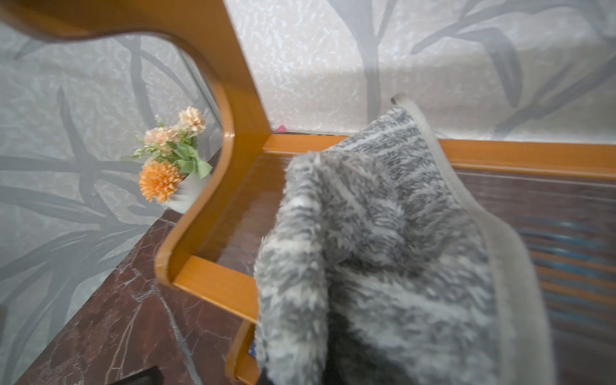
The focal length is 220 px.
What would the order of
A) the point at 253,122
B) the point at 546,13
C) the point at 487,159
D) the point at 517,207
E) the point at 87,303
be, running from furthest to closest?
the point at 87,303 → the point at 546,13 → the point at 253,122 → the point at 487,159 → the point at 517,207

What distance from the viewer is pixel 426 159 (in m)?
0.135

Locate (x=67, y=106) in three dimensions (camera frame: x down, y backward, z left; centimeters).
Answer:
(-13.2, -34.7, 37.8)

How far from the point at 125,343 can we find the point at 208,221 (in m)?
0.273

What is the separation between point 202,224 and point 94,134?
15.32 inches

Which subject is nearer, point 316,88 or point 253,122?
point 253,122

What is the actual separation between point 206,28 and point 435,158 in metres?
0.164

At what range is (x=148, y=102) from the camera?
1.463ft

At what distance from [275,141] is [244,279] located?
12.7 cm

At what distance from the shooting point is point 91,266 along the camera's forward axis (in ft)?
1.334

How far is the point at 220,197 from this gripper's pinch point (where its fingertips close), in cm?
10.9

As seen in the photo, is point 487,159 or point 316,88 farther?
point 316,88

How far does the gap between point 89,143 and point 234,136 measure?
14.92 inches

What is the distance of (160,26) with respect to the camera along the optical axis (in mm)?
114

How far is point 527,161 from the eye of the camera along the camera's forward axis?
0.440ft

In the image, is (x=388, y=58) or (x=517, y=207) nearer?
(x=517, y=207)

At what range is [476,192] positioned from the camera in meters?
0.131

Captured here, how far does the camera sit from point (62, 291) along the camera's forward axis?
0.377 metres

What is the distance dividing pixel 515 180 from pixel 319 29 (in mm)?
354

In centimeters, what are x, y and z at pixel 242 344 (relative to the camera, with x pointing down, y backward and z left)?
(14.3, -22.1, 6.1)

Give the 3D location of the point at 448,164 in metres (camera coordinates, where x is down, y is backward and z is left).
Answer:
(-0.017, -0.134, -0.091)

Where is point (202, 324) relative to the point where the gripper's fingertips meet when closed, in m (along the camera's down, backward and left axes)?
(0.108, -0.187, 0.130)

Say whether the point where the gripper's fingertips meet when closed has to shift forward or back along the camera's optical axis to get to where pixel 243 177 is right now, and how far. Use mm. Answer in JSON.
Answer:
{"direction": "forward", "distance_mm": 95}

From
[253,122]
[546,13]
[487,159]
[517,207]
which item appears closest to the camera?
[517,207]

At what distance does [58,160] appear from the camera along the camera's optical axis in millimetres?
348

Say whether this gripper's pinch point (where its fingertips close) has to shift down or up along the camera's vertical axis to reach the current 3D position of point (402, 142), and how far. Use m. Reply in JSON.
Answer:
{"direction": "up", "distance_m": 0.081}

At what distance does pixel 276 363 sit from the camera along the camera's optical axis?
58 millimetres
